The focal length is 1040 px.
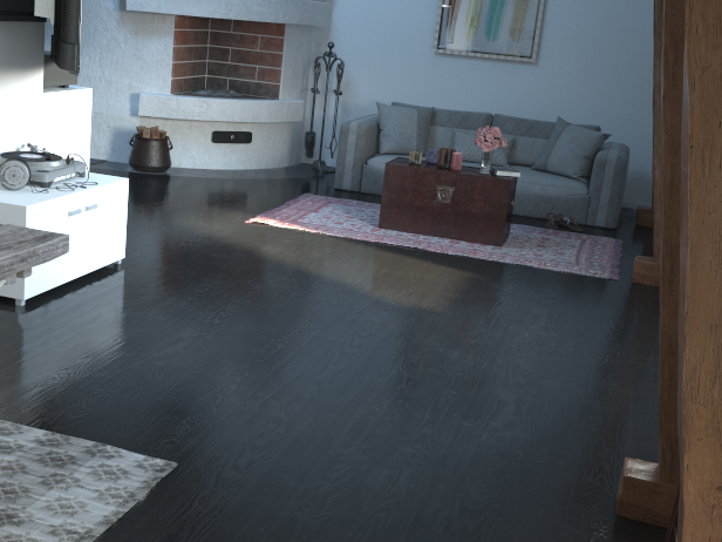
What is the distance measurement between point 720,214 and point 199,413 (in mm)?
2972

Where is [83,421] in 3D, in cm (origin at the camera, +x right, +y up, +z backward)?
(-102, -56, -377)

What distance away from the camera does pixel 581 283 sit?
675 cm

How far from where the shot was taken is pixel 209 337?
4.88 m

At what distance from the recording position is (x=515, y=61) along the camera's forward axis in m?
9.89

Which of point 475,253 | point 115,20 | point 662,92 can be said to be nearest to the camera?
point 662,92

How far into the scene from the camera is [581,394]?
468 cm

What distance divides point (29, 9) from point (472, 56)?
5.23 m

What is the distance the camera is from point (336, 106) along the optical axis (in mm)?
10006

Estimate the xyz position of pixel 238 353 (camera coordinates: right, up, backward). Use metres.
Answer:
(-0.56, -0.38, -4.69)

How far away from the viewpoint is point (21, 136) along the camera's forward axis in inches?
229

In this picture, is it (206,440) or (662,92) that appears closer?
(662,92)

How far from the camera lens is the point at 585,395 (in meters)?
4.68

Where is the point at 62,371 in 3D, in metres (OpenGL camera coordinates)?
(-1.24, -0.42, -4.23)

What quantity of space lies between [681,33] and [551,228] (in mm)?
5309

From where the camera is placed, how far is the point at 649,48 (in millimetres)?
9570

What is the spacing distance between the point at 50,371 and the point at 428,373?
5.46 feet

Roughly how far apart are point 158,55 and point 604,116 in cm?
412

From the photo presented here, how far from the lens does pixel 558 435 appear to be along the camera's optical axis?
165 inches

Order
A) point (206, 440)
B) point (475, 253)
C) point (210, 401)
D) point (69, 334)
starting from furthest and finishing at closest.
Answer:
point (475, 253)
point (69, 334)
point (210, 401)
point (206, 440)

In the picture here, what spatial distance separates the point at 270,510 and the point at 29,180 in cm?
274

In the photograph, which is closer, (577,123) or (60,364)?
(60,364)

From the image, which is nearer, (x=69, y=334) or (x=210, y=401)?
(x=210, y=401)
